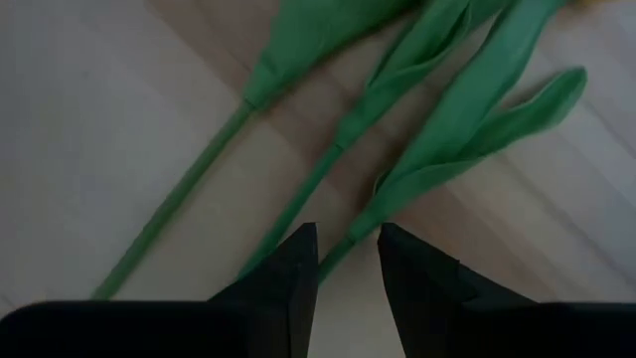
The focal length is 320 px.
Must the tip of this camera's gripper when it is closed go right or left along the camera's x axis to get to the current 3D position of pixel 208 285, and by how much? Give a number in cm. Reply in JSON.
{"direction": "left", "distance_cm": 4.9}

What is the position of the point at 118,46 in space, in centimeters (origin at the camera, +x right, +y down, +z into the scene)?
(-6.7, -4.5, 10.6)

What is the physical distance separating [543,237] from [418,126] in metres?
0.063

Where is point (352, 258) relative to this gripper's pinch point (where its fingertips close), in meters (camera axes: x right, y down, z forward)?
(0.001, 0.009, 0.004)

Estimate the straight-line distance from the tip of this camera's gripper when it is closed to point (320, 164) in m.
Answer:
0.026

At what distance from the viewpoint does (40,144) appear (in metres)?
0.104

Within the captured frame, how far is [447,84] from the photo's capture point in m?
0.114

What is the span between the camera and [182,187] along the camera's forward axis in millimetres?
108

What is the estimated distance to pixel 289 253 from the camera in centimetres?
7.9

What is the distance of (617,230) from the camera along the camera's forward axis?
0.121 m

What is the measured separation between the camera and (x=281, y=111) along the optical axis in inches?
4.35

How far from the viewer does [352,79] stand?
112 millimetres

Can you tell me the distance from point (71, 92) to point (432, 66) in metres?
0.119

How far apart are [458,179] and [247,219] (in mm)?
76

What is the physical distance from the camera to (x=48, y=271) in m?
0.105

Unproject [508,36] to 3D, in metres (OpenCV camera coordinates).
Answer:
(0.059, -0.045, 0.101)

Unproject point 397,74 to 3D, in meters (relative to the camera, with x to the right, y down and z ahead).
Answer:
(0.024, -0.034, 0.103)

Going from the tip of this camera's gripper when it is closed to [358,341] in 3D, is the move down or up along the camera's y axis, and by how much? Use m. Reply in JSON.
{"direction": "down", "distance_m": 0.039}

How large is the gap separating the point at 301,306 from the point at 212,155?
0.063 meters

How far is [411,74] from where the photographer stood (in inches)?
4.07

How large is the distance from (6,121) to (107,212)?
43 mm

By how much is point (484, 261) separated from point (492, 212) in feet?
0.059
